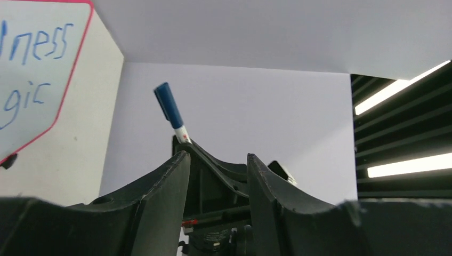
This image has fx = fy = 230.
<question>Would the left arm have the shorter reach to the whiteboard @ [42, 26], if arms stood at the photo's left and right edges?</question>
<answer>yes</answer>
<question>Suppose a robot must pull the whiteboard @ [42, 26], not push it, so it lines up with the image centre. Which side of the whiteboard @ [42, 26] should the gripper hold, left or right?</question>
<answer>right</answer>
